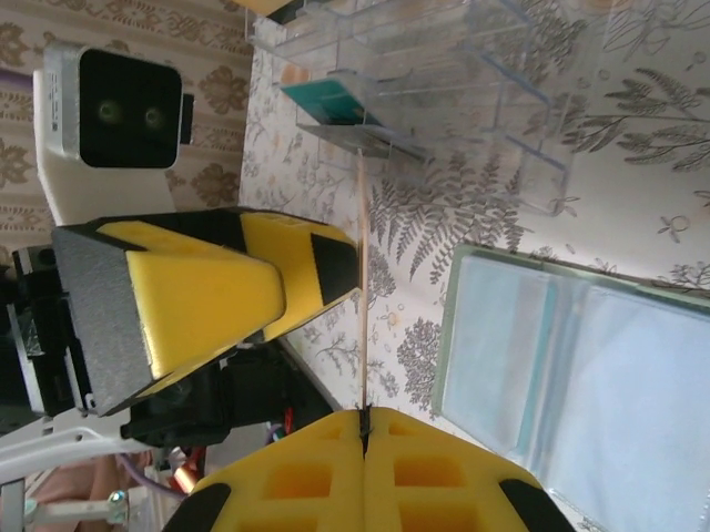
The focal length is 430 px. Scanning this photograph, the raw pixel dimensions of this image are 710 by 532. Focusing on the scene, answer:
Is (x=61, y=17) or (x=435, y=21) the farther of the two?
(x=61, y=17)

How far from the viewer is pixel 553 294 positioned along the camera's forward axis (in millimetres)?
196

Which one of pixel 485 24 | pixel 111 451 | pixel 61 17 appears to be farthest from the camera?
pixel 61 17

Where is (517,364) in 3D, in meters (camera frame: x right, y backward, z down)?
(0.078, -0.211, 0.048)

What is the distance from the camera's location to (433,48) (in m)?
0.274

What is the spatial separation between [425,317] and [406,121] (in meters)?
0.133

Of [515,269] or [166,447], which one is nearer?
[515,269]

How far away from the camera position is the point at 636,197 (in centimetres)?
17.1

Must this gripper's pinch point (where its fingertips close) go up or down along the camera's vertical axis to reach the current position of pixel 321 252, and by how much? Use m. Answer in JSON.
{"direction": "up", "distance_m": 0.041}

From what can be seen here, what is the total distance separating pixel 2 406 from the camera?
21.8cm

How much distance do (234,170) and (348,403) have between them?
1.489 feet

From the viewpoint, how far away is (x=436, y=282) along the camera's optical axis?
0.890ft

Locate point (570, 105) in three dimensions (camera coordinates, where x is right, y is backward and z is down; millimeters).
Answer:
(97, -195, -73)

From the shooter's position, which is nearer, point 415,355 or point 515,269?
point 515,269

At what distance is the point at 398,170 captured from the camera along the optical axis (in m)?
0.304

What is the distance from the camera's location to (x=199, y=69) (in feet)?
2.006

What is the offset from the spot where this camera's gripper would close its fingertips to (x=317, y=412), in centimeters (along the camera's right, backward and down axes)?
(-3.8, -30.0, 9.8)

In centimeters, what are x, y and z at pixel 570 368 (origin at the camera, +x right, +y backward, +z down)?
(9.3, -18.9, 4.5)

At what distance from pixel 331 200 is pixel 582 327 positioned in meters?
0.252

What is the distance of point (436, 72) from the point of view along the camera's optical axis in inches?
10.69

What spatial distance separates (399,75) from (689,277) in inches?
8.73

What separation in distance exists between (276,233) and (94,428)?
303 millimetres

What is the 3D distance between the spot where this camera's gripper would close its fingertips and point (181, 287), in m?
0.059

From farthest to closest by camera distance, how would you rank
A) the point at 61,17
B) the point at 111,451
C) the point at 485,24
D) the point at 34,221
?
the point at 34,221 > the point at 61,17 > the point at 111,451 > the point at 485,24

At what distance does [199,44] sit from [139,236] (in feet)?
1.916

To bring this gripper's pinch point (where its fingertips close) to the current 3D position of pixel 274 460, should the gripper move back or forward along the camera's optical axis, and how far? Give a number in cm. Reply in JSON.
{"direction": "back", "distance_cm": 2.3}

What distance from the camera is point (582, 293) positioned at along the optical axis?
0.604 feet
